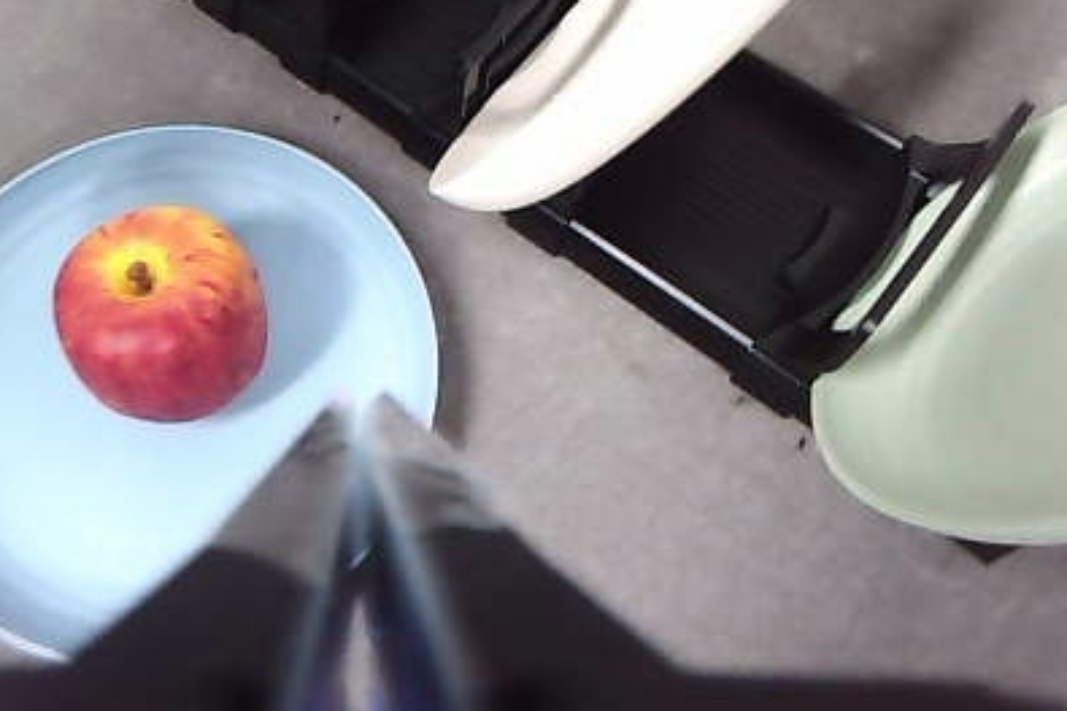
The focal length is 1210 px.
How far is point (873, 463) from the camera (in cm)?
37.0
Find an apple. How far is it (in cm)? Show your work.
Pixel: (158, 296)
Edge pixels: (127, 215), (195, 417)
Size in pixels = √((195 - 127)² + (417 - 215)²) = 213 px
Actual size ≈ 7.1 cm
Distance = focal length × actual size / size in pixels = 1210 × 7.1 / 213 = 40.3 cm
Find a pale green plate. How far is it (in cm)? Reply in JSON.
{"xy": [1022, 406], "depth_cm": 36.1}
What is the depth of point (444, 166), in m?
0.404
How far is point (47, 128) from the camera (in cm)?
50.9
